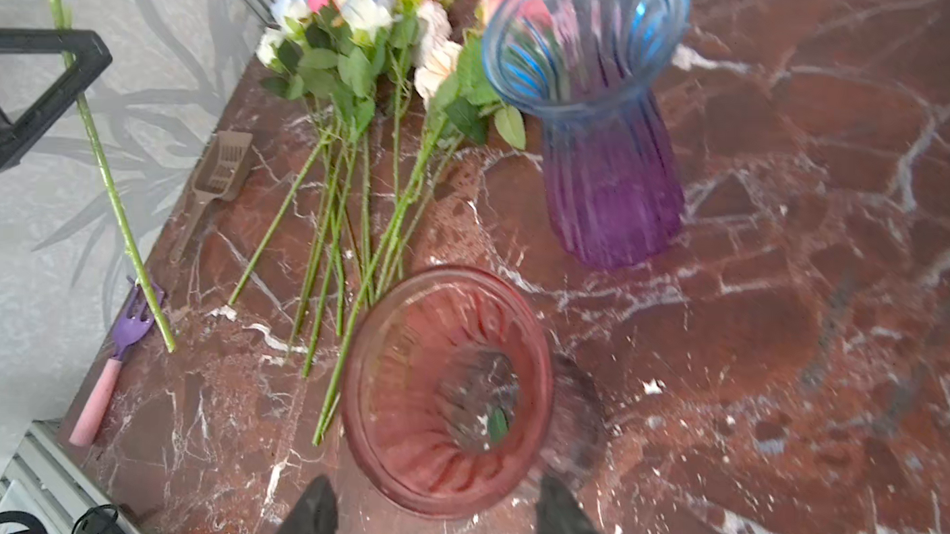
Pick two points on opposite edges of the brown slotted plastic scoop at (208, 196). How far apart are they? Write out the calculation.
Actual span ≈ 20.1 cm
Opposite edges: (177, 260), (241, 131)
Span in the image = sqrt((241 - 177)^2 + (260 - 131)^2) = 144 px
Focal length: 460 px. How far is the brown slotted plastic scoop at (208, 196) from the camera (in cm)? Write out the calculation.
Depth = focal length * actual span / span in the image = 460 * 20.1 / 144 = 64.2 cm
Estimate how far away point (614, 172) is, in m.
0.288
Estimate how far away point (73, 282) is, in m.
0.686
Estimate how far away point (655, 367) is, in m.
0.355
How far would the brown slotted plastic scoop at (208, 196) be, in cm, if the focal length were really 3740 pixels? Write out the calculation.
Depth = focal length * actual span / span in the image = 3740 * 20.1 / 144 = 522.0 cm
